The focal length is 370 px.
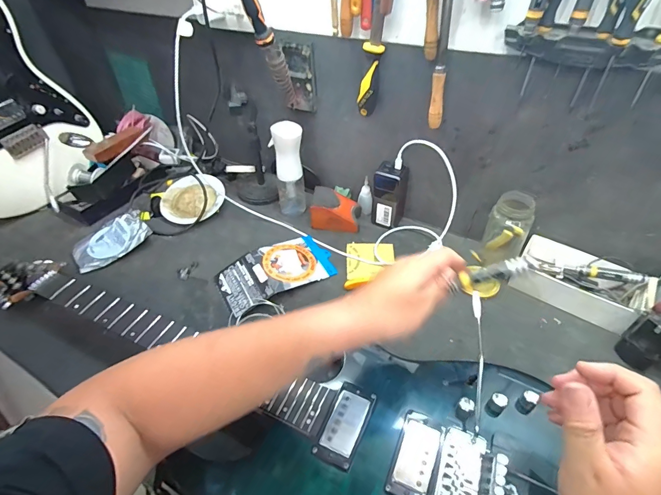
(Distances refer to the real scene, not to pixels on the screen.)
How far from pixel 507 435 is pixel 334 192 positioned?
1.663 ft

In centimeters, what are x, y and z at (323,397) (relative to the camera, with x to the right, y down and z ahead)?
(-0.9, 18.4, 45.0)

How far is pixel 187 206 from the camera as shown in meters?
0.815

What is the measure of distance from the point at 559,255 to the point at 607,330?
0.453 feet

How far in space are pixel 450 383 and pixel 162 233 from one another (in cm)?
60.5

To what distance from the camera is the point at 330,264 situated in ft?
2.231

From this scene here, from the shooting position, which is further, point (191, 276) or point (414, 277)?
point (191, 276)

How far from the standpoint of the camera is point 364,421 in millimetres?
433

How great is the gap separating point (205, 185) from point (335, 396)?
0.530 meters

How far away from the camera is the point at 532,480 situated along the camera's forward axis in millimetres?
381

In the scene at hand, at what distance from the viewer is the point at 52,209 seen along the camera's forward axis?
84.0 cm

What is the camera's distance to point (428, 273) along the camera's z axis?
377 millimetres

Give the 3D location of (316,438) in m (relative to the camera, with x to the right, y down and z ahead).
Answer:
(-0.016, 0.217, 0.418)

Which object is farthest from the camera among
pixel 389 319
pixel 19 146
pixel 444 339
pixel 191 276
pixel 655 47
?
pixel 19 146

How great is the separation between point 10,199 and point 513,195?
1.053 metres

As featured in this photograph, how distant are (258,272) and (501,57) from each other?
1.635ft

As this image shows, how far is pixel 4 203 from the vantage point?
834 millimetres

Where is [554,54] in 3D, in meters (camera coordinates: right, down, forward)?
(0.289, -0.249, 0.474)

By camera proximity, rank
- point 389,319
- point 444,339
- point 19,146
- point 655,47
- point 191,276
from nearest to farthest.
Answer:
1. point 389,319
2. point 655,47
3. point 444,339
4. point 191,276
5. point 19,146

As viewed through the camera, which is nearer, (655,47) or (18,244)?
(655,47)

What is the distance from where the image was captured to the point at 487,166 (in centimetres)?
63.7

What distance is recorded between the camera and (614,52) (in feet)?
1.444

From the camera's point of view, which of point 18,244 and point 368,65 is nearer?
point 368,65
